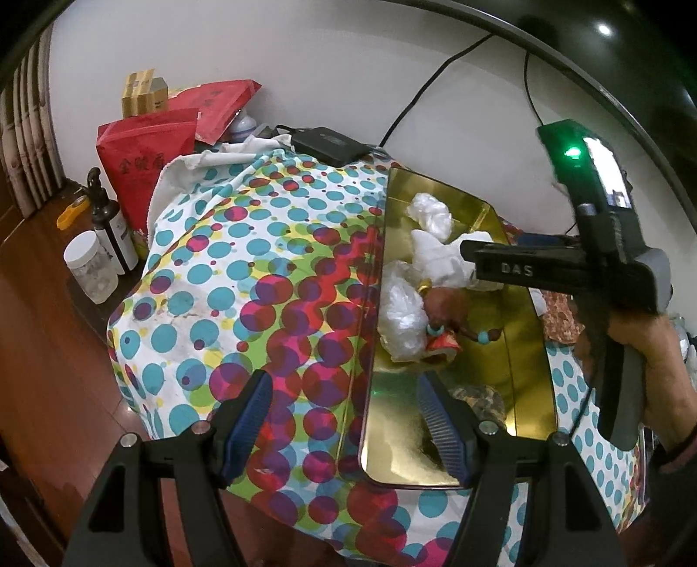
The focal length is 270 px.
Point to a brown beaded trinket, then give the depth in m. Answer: x=444, y=323, 0.196 m
